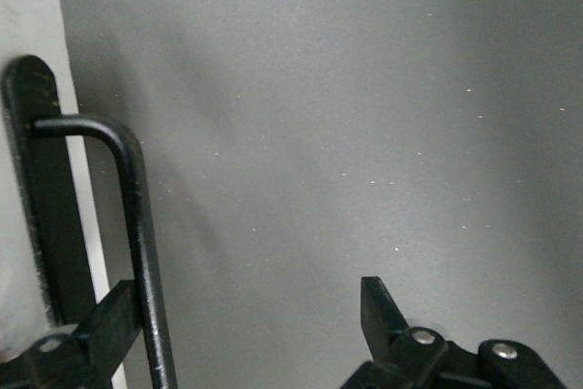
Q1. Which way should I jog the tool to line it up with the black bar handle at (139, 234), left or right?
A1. Should be left.

